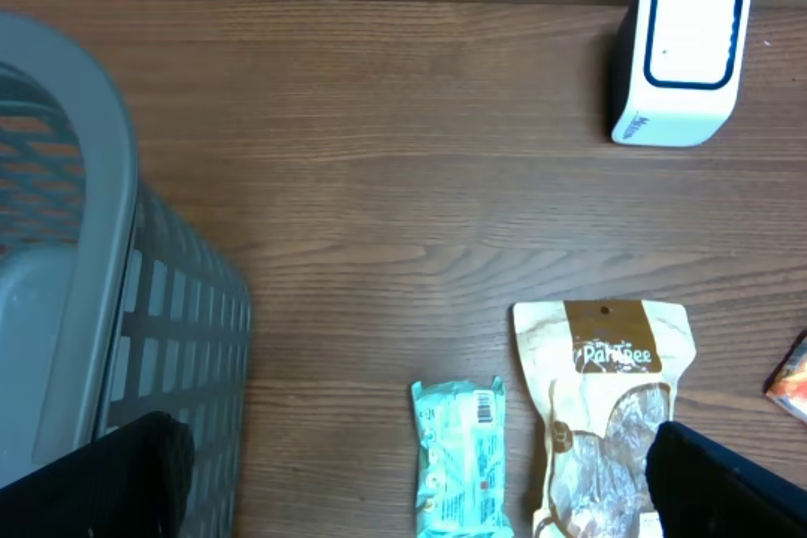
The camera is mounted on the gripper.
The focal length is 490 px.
To point right at the teal packet, the image-frame shift for the gripper is down.
The along-axis distance from the fingertips to the teal packet works out to 8 inches.
Aligning the TCP with the tan pouch requires a shift to the right.
Taken left-right from the claw, the basket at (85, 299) is located 4 inches left.
Along the tool axis, the tan pouch sits beyond the tool tip by 9 inches.
